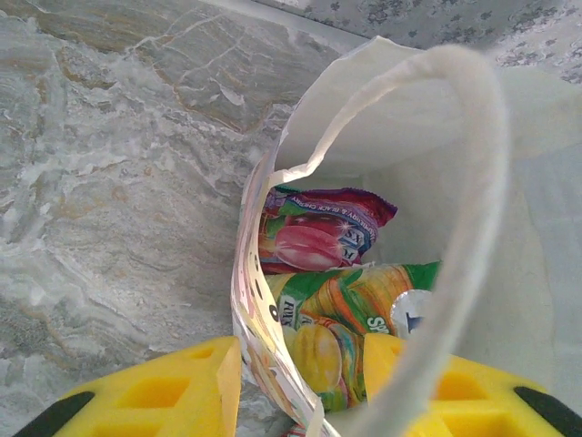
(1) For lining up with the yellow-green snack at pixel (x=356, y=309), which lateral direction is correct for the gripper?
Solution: right
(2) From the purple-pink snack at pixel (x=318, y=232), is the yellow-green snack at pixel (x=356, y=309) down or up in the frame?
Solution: down
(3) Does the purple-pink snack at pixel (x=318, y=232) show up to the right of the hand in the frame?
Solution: yep
